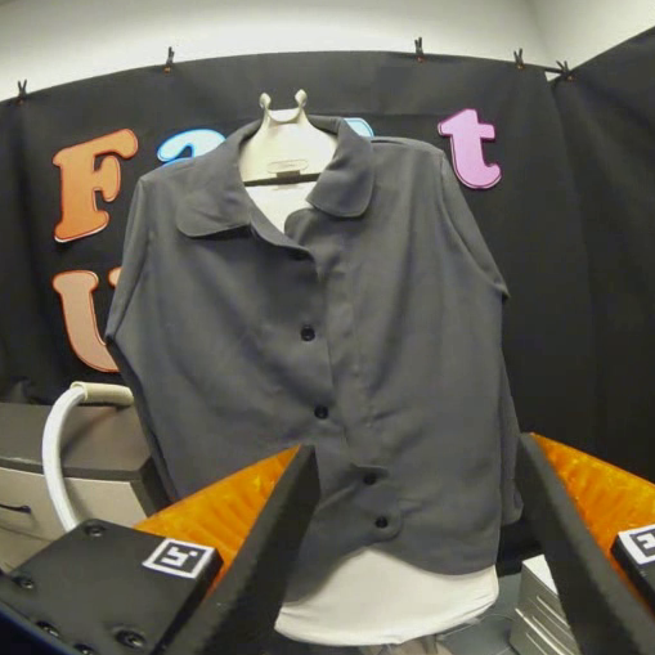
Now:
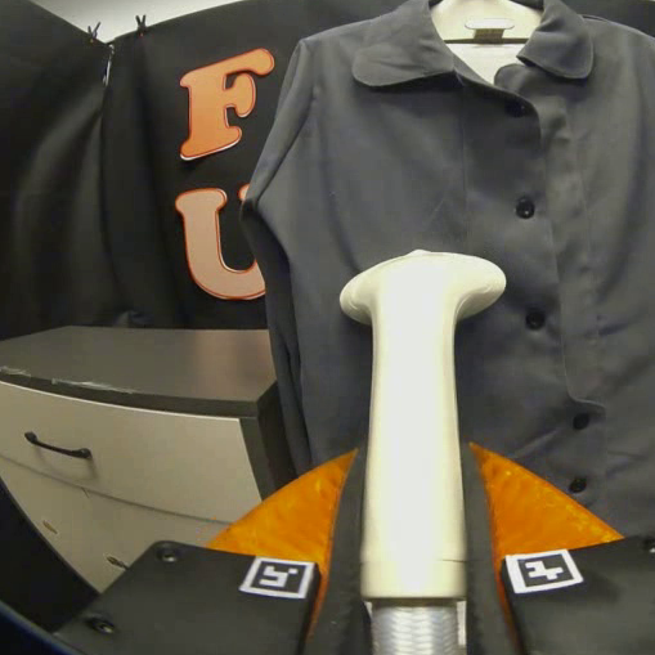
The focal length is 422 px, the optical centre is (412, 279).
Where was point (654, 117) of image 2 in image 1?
[421, 241]
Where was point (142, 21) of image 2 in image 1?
[22, 87]
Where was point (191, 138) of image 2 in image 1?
[63, 220]
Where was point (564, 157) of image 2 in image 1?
[339, 288]
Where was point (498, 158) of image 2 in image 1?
[286, 295]
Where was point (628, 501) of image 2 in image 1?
[428, 533]
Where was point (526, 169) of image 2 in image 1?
[308, 302]
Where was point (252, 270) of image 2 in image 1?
hidden
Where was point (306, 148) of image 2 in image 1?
[146, 290]
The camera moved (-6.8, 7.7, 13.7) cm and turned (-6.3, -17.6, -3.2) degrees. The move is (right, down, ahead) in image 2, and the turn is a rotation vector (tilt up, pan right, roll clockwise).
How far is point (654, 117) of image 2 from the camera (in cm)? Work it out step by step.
Match in image 1: (421, 241)
Lens distortion: too large to triangulate
Depth ~ 33.3 cm
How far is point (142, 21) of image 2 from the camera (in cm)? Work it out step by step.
Match in image 1: (22, 87)
Lens distortion: too large to triangulate
Depth ~ 96.0 cm
